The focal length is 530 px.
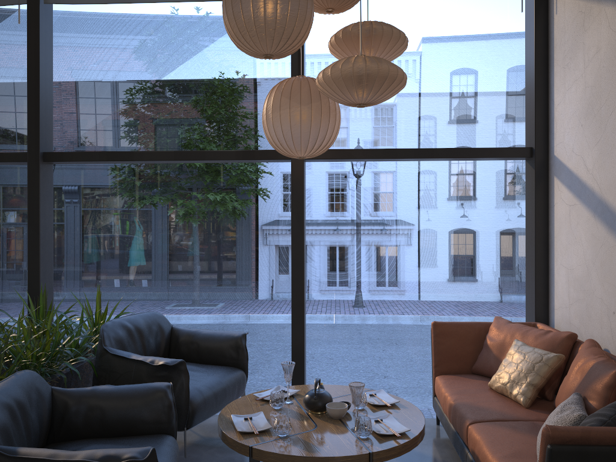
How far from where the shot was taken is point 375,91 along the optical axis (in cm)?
263

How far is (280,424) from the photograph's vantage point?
2532 mm

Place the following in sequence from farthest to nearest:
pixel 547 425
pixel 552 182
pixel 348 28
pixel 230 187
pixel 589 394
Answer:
pixel 230 187 > pixel 552 182 > pixel 348 28 > pixel 589 394 > pixel 547 425

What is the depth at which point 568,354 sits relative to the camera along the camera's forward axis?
3214 millimetres

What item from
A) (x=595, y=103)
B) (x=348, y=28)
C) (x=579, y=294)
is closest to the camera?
(x=348, y=28)

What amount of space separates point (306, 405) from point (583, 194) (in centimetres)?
218

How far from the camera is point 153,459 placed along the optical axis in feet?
6.76

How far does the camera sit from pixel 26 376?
2553mm

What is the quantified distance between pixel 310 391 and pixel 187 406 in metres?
0.77

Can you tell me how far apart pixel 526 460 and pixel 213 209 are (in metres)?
2.85

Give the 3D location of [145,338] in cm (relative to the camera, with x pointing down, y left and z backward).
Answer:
(75, 114, -375)

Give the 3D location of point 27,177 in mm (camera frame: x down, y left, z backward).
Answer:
(-421, 2192, -4167)

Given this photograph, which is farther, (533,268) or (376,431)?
(533,268)

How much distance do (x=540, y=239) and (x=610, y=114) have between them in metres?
1.16

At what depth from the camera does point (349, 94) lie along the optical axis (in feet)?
8.69

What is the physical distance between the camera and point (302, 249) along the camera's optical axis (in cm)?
406

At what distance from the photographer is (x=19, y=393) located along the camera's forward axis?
7.83ft

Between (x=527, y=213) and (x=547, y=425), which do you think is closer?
(x=547, y=425)

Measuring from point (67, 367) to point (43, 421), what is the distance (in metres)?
0.79

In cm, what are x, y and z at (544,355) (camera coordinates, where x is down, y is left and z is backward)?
(73, -139, -313)

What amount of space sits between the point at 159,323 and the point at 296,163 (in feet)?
5.14

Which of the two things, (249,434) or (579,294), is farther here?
(579,294)

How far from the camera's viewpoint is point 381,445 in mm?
2445
